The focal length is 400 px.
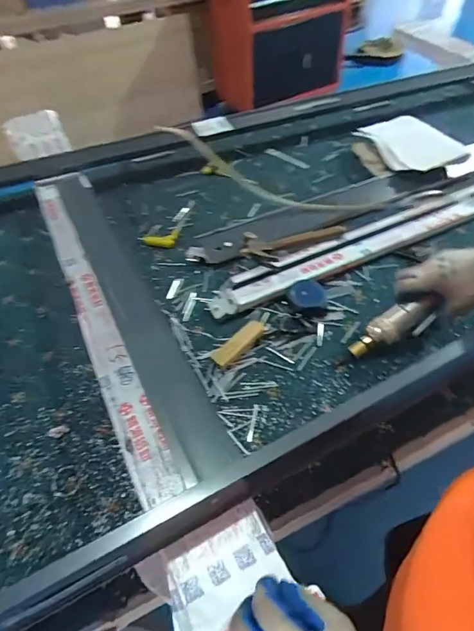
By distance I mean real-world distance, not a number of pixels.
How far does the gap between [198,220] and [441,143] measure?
25.18 inches

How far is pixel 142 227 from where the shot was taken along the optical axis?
2.792ft

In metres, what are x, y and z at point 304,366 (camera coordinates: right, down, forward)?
(0.104, 0.078, 0.617)

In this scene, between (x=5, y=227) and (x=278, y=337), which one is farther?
(x=5, y=227)

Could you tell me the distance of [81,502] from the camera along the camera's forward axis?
1.646ft

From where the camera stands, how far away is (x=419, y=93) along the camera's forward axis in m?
1.097

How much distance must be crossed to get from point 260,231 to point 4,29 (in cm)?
160.8

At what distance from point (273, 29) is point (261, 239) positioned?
218.1 centimetres

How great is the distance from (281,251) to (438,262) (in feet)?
0.859

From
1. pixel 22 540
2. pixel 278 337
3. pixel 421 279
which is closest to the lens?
pixel 22 540

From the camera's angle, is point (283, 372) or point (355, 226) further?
point (355, 226)

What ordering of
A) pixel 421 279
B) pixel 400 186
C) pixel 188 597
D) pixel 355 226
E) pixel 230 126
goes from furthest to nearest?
pixel 230 126, pixel 400 186, pixel 355 226, pixel 421 279, pixel 188 597

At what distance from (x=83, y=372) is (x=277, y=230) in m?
0.433

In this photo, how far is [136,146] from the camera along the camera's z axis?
905 millimetres

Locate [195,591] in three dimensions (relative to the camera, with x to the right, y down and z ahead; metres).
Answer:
(-0.041, 0.273, 0.398)

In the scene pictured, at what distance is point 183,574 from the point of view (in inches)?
16.09

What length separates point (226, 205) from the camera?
2.904 ft

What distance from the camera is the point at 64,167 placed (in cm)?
84.1

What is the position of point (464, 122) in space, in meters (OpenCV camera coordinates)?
(0.612, -0.522, 1.085)

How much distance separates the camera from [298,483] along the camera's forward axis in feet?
1.615

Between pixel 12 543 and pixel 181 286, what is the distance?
443 mm

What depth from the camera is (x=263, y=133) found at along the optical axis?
1.037 m

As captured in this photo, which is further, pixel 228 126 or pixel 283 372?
pixel 228 126
